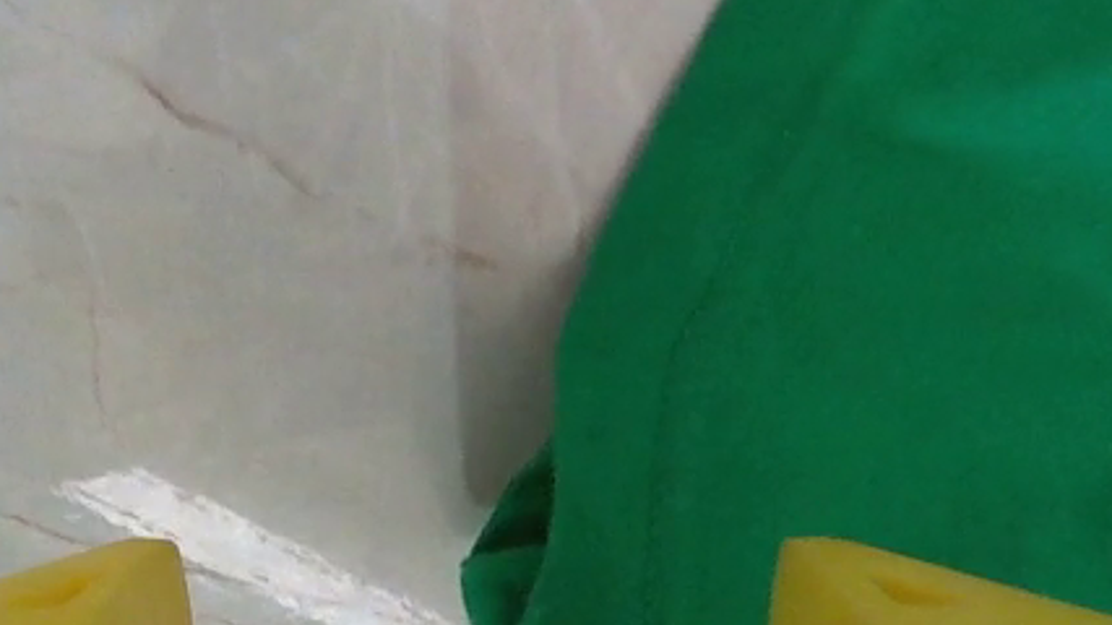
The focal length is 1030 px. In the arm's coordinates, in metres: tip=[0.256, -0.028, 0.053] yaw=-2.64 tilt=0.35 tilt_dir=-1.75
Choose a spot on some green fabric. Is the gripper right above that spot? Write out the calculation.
Green fabric: at (951, 287)
Spot straight below the gripper: (413, 438)
Error right in the picture ≈ 0.071 m
Error up in the picture ≈ 0.016 m
Picture right, in the arm's axes = (cos(yaw), sin(yaw)) = (cos(-2.64), sin(-2.64)) = (-0.877, -0.481)
Picture up, in the arm's axes = (-sin(yaw), cos(yaw)) = (0.481, -0.877)
Move = error right × picture right + error up × picture up = 0.071 × (-0.877, -0.481) + 0.016 × (0.481, -0.877) = (-0.055, -0.048) m
Target = tip + move = (0.256, -0.028) + (-0.055, -0.048) = (0.201, -0.076) m
Distance to move = √((-0.055)² + (-0.048)²) = 0.073 m
Lined up (within 0.02 m)? 0.073 ≥ 0.02, so no
